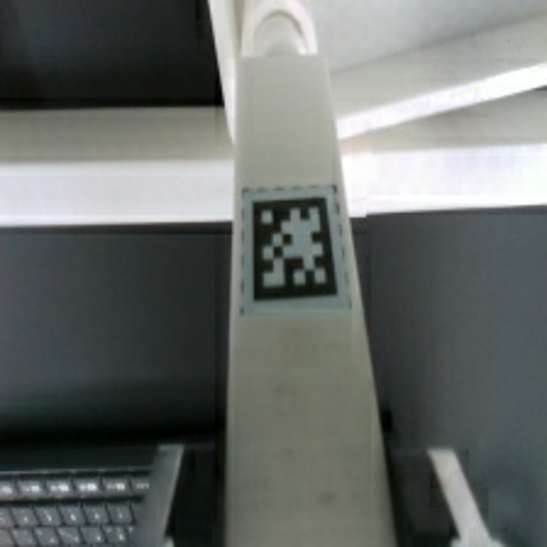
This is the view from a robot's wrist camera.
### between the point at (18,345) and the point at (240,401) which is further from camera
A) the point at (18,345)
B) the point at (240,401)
A

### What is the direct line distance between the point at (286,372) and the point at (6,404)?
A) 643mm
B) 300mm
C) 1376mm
B

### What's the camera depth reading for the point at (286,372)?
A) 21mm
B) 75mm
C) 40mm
B

